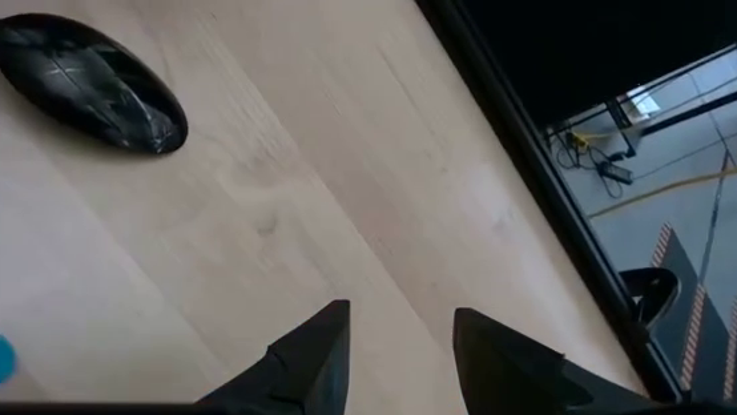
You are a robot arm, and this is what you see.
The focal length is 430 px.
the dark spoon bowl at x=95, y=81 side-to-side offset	Left by 10.9 cm
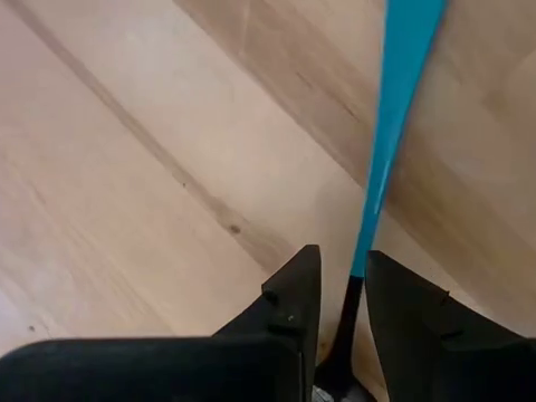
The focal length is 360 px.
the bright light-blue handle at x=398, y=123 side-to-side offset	Right by 1.6 cm
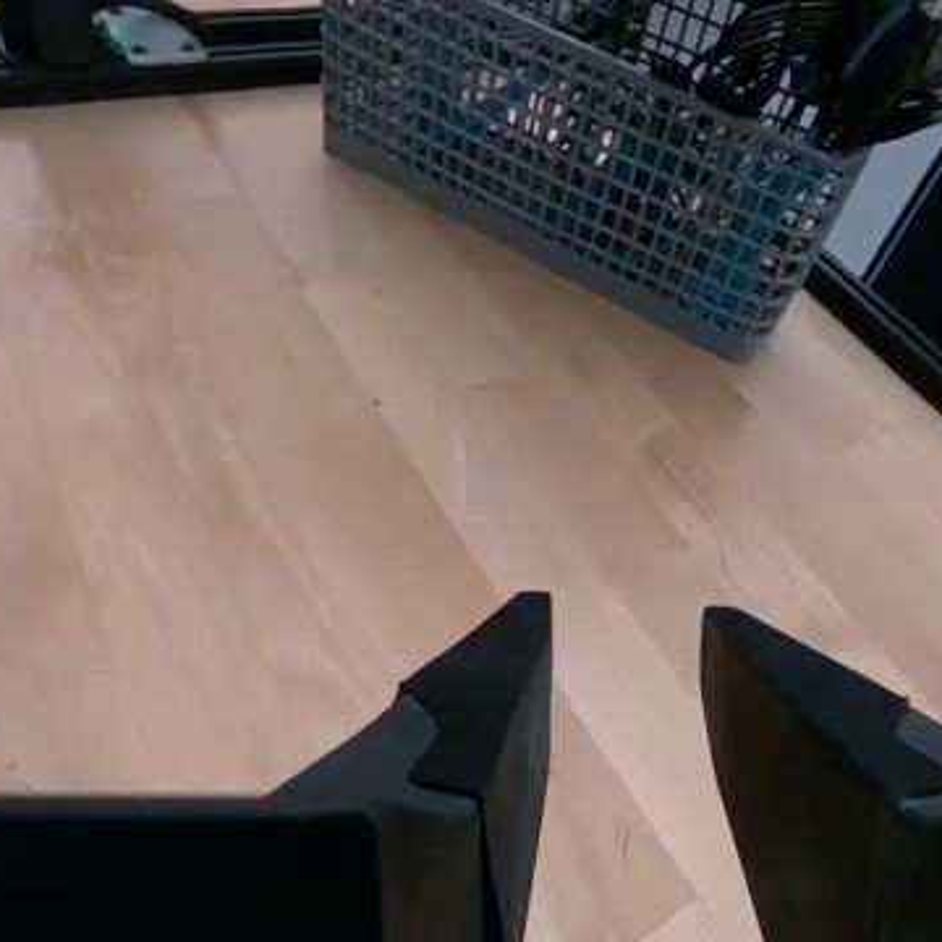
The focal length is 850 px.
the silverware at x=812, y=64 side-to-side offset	Right by 10.8 cm
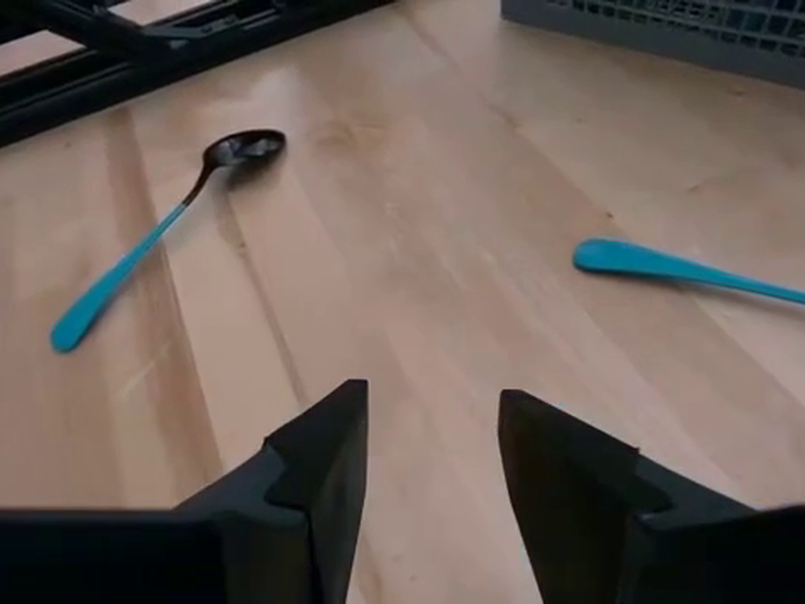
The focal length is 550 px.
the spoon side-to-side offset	Left by 15.5 cm
